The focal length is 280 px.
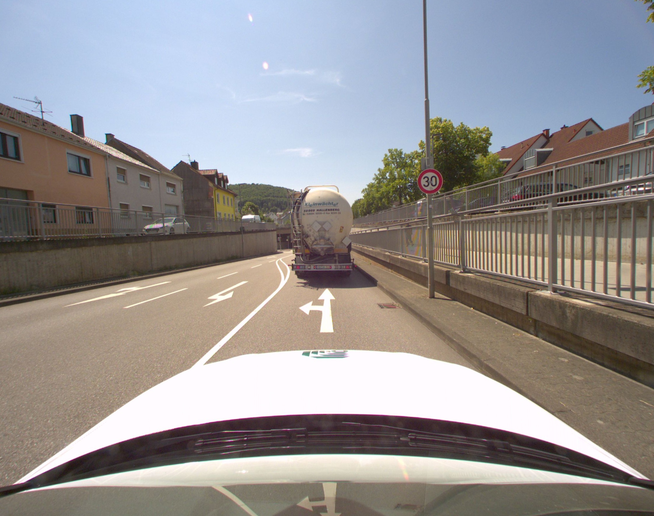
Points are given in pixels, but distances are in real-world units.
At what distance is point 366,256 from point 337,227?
32.6 feet

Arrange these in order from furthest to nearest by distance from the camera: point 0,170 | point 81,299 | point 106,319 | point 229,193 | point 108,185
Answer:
1. point 229,193
2. point 108,185
3. point 0,170
4. point 81,299
5. point 106,319

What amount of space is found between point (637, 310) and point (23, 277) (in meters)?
14.2

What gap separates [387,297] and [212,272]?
11.5 meters

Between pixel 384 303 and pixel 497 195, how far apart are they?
703 cm

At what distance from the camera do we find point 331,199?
10650 mm

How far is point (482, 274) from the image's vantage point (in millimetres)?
5617

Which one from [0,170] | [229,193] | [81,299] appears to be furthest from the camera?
[229,193]

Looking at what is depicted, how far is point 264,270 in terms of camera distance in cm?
1669

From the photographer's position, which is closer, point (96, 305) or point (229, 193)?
point (96, 305)

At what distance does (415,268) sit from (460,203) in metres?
6.55

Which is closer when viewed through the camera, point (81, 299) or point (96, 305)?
point (96, 305)

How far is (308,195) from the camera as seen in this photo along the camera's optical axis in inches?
424

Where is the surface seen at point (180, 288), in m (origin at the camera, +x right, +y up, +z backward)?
(-5.42, -1.08, -10.31)

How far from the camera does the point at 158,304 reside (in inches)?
289

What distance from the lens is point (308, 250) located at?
11.2 m

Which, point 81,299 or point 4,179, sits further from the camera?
point 4,179

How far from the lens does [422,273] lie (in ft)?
27.3

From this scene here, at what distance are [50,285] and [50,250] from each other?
123cm

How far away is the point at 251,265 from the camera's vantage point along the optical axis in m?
21.0

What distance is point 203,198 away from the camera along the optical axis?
4446 centimetres

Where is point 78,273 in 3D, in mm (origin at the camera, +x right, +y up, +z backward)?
(-9768, -571, -10908)

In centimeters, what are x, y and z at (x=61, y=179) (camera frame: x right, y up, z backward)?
(-1718, 503, -1758)
